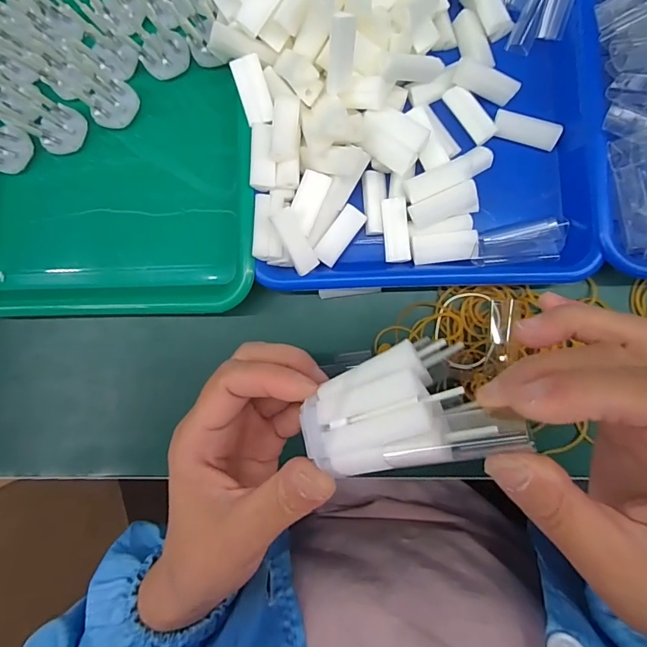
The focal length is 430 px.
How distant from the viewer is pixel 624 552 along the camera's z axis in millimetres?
153

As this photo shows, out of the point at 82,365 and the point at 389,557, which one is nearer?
the point at 389,557

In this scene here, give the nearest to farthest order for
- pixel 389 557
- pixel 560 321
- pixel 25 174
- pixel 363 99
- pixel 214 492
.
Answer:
pixel 560 321 < pixel 214 492 < pixel 363 99 < pixel 389 557 < pixel 25 174

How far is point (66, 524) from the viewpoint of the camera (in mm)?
528

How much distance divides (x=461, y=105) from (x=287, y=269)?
0.17m

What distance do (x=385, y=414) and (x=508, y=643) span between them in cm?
16.6

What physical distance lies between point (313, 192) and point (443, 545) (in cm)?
26.3

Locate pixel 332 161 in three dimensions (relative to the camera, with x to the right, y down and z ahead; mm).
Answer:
(6, -111, 272)

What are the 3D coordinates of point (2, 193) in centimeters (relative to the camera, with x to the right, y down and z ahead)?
(-26.6, -11.1, 34.5)

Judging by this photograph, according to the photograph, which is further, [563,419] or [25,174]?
[25,174]

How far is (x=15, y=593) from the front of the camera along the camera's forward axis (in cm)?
48.3

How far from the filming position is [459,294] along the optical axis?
0.995ft

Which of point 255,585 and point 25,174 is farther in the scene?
point 25,174

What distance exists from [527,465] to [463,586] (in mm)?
165

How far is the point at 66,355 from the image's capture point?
0.53 m

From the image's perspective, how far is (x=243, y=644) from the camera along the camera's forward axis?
0.803 feet

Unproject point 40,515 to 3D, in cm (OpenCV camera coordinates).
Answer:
(-30.8, 20.1, 50.7)

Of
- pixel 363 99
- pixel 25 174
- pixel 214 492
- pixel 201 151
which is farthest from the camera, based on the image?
pixel 201 151

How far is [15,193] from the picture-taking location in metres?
0.35

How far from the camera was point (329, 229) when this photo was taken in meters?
0.30

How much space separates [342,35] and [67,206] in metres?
0.31

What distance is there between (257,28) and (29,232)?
10.73 inches

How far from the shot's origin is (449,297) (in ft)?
1.00
